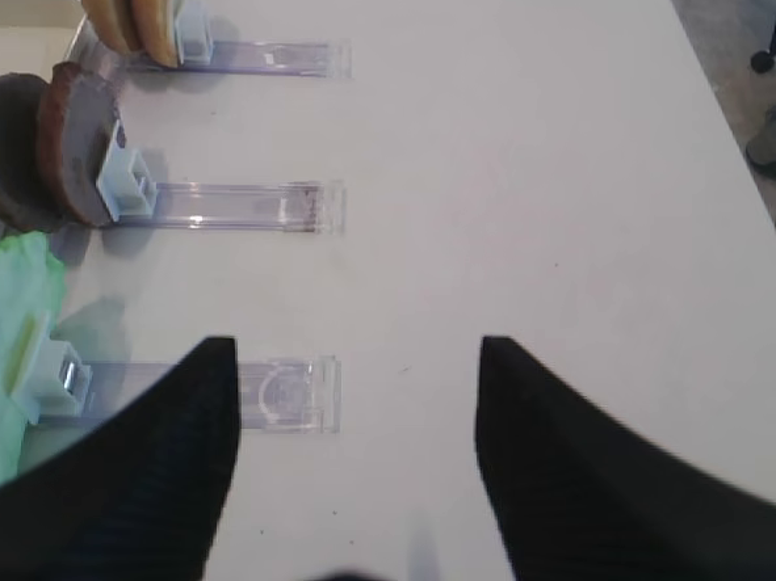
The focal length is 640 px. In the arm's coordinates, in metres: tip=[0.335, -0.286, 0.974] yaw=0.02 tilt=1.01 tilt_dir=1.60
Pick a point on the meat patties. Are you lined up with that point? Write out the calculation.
Meat patties: at (42, 148)
Spot straight below the gripper: below the image
Offset right in the image ≈ -0.142 m
Offset up in the image ≈ 0.162 m
Image right, in the arm's axes = (cos(yaw), sin(yaw)) = (cos(0.02), sin(0.02)) = (1.000, 0.020)
Image up, in the arm's axes = (-sin(yaw), cos(yaw)) = (-0.020, 1.000)
Move = offset right × image right + offset up × image up = -0.142 × (1.000, 0.020) + 0.162 × (-0.020, 1.000) = (-0.145, 0.159) m
Goal = tip + move = (0.335, -0.286) + (-0.145, 0.159) = (0.190, -0.127) m
Length of the move = √((-0.145)² + 0.159²) = 0.215 m
Lined up (within 0.02 m)? 0.215 ≥ 0.02, so no
